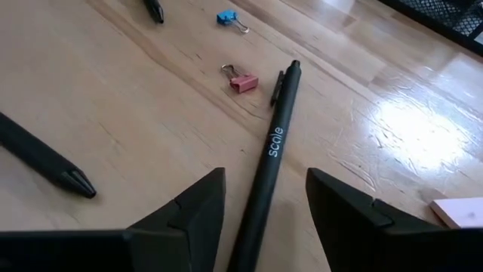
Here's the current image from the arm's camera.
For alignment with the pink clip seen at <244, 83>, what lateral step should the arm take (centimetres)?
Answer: Left by 1.2 centimetres.
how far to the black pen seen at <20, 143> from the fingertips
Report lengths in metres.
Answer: 0.105 metres.
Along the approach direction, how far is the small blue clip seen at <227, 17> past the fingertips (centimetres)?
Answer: 10.9 centimetres.
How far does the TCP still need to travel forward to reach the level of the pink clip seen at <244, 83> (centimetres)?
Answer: 5.1 centimetres.
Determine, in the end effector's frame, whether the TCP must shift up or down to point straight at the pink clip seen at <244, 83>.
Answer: Up.
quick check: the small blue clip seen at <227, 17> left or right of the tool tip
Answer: Left.
